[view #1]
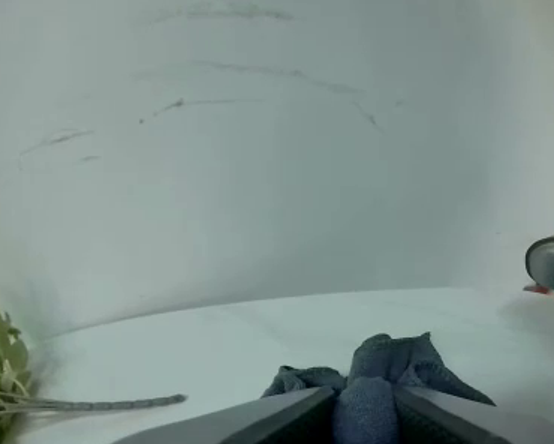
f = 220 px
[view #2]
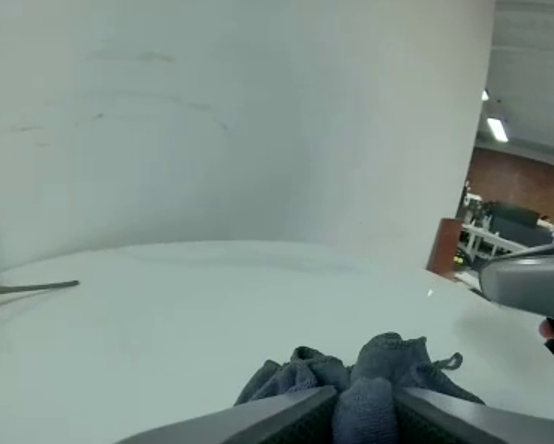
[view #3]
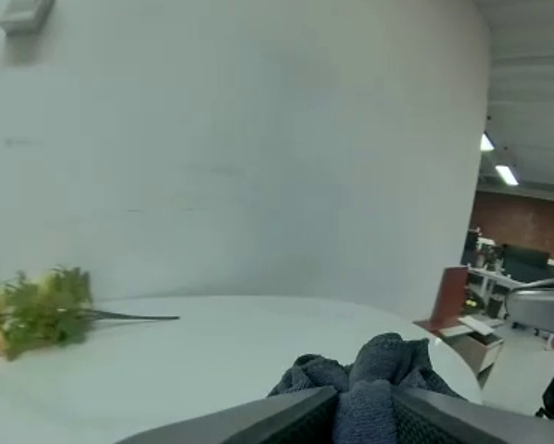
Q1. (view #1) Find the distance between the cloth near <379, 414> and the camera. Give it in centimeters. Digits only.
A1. 6.5

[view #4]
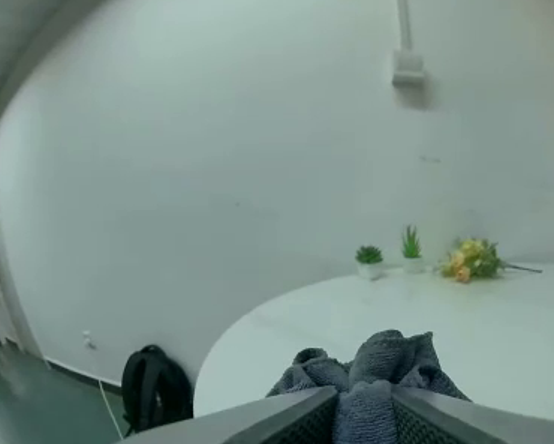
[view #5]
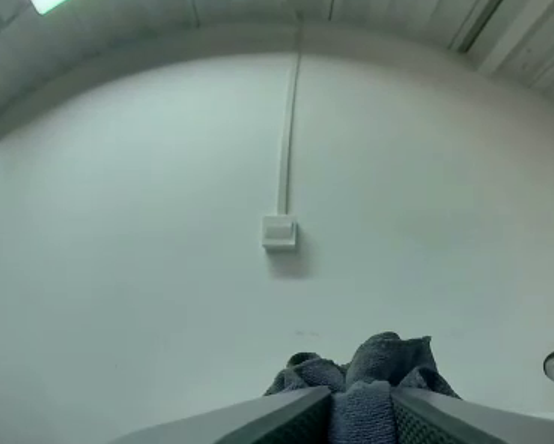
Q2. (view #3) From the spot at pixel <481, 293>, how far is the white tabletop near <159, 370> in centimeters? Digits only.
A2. 358.7

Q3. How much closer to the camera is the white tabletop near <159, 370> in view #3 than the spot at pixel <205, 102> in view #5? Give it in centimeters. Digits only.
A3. 62.5

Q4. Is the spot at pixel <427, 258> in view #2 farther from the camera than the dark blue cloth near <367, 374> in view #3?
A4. Yes.

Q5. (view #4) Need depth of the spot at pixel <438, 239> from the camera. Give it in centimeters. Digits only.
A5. 56.2

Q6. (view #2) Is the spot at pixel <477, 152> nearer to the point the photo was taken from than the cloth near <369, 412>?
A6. No.

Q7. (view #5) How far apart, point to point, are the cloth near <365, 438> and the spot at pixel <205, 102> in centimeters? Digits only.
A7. 102.7

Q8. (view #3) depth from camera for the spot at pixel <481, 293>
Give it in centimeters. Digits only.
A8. 216.7

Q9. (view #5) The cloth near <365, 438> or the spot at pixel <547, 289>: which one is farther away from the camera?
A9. spot at pixel <547, 289>

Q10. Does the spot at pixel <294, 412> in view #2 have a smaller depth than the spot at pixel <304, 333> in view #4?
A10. Yes.

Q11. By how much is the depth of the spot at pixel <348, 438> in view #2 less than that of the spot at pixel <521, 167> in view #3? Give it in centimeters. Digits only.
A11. 251.6

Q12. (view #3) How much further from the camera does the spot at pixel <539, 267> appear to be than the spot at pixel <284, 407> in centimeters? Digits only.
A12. 139.6

